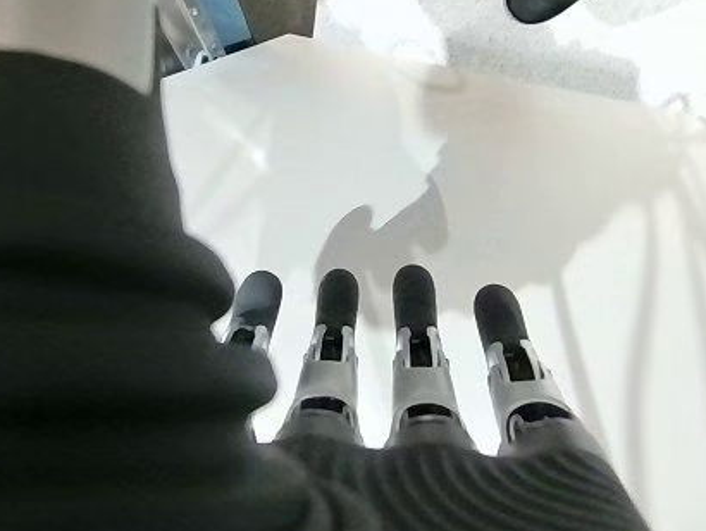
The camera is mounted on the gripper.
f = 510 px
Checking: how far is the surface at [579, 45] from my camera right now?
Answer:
Approx. 57.3cm.
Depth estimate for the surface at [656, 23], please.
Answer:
Approx. 53.5cm.
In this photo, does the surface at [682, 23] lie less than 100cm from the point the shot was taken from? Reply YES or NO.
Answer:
YES.
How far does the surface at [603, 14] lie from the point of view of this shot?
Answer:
Approx. 54.9cm.
